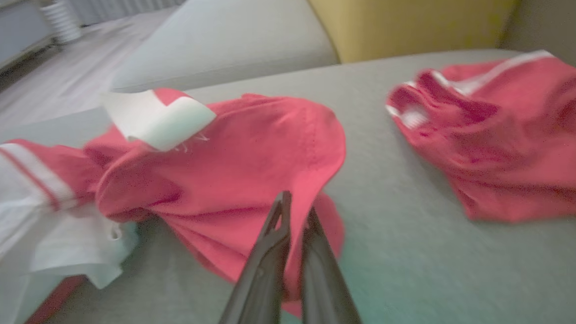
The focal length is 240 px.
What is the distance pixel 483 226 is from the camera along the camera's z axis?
16.0 cm

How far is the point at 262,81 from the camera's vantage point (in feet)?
1.206

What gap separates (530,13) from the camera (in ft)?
1.394

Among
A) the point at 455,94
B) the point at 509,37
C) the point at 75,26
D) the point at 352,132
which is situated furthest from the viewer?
the point at 75,26

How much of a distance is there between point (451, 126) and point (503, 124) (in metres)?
0.040

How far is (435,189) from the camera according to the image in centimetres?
18.4

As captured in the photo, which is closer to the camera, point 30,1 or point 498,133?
point 498,133

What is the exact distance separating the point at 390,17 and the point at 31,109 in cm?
204.3

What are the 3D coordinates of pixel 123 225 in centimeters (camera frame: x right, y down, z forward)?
(-11.4, 4.4, 16.5)

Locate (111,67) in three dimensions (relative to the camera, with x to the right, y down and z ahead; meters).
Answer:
(-1.278, -0.687, 1.780)

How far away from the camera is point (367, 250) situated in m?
0.159

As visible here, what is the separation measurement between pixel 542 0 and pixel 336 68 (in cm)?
39.1

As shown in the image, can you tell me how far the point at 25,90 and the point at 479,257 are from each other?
8.831ft

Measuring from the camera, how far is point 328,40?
0.603 m

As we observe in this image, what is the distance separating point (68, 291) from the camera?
0.162 meters

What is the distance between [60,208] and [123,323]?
84 mm

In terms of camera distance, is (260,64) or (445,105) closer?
(445,105)

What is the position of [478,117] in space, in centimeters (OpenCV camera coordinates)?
(13.9, -3.3, 17.7)

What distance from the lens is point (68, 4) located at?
3109 millimetres

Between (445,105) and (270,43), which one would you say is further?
(270,43)

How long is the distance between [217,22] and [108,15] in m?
3.668

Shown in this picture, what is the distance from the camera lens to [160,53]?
60.6 centimetres

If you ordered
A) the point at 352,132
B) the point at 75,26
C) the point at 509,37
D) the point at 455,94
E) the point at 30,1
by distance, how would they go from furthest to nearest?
the point at 75,26 > the point at 30,1 > the point at 509,37 > the point at 352,132 > the point at 455,94
